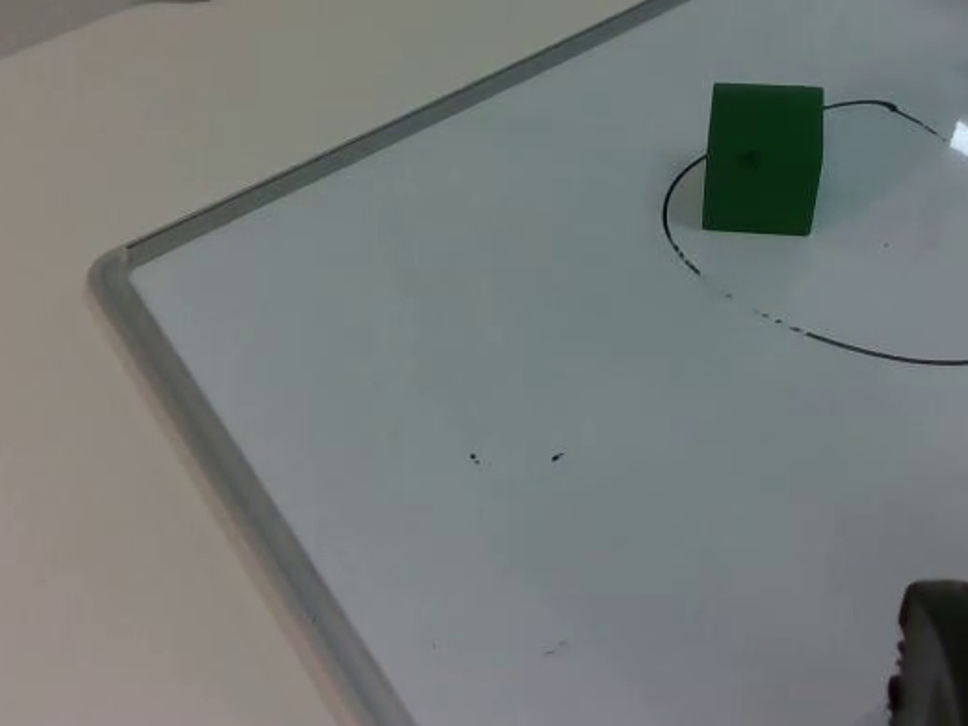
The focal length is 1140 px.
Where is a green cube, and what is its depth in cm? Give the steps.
Location: (768, 127)
Edge pixels: (759, 233), (769, 87)
Size in pixels = √((769 − 759)² + (233 − 87)²) = 146 px
Real size ≈ 6.6 cm
Depth = focal length × real size / size in pixels = 1140 × 6.6 / 146 = 51.5 cm
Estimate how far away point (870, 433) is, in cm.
45.9
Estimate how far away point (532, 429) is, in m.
0.470
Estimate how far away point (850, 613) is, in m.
0.409
